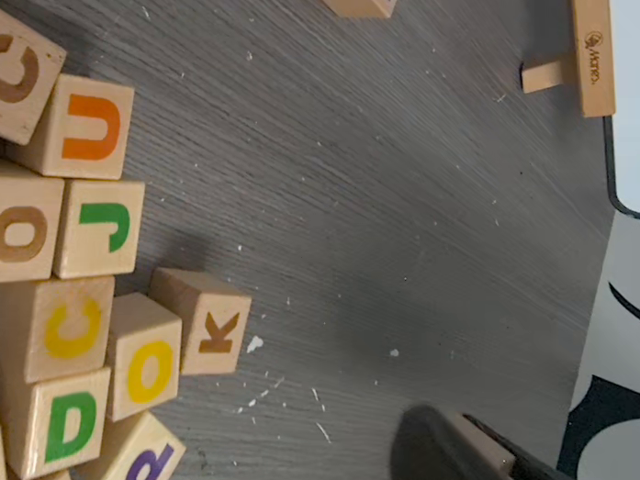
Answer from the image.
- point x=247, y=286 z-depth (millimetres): 303
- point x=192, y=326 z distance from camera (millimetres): 235
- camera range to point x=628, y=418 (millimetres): 803
